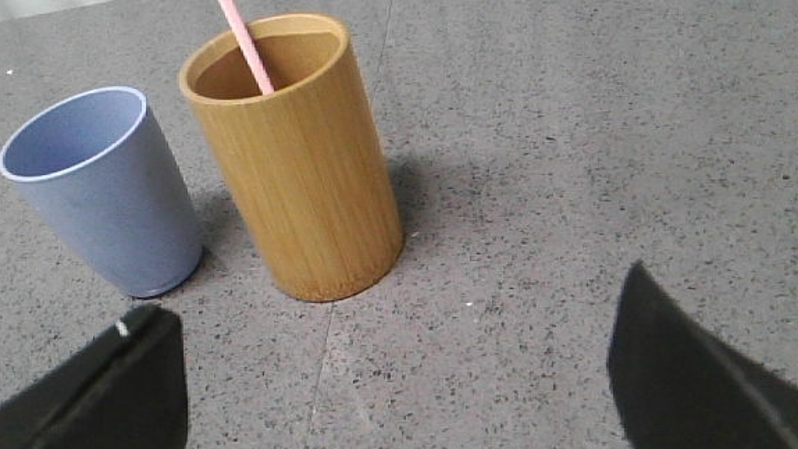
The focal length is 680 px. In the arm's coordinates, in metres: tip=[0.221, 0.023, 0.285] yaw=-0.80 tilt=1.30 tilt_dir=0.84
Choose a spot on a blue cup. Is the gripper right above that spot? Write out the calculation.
Blue cup: at (92, 163)
Where the gripper would land: below the picture
Error right in the picture ≈ -0.163 m
Error up in the picture ≈ 0.190 m
Picture right, in the arm's axes = (cos(yaw), sin(yaw)) = (cos(-0.80), sin(-0.80)) = (0.697, -0.717)
Picture up, in the arm's axes = (-sin(yaw), cos(yaw)) = (0.717, 0.697)
Move = error right × picture right + error up × picture up = -0.163 × (0.697, -0.717) + 0.190 × (0.717, 0.697) = (0.023, 0.249) m
Goal = tip + move = (0.221, 0.023) + (0.023, 0.249) = (0.244, 0.272) m
Distance to move = √(0.023² + 0.249²) = 0.250 m
Lined up (within 0.02 m)? 0.250 ≥ 0.02, so no
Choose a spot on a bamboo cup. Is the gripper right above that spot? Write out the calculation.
Bamboo cup: at (295, 149)
Where the gripper would land: below the picture
Error right in the picture ≈ -0.060 m
Error up in the picture ≈ 0.174 m
Picture right, in the arm's axes = (cos(yaw), sin(yaw)) = (cos(-0.80), sin(-0.80)) = (0.697, -0.717)
Picture up, in the arm's axes = (-sin(yaw), cos(yaw)) = (0.717, 0.697)
Move = error right × picture right + error up × picture up = -0.060 × (0.697, -0.717) + 0.174 × (0.717, 0.697) = (0.083, 0.164) m
Goal = tip + move = (0.221, 0.023) + (0.083, 0.164) = (0.304, 0.187) m
Distance to move = √(0.083² + 0.164²) = 0.184 m
Lined up (within 0.02 m)? 0.184 ≥ 0.02, so no
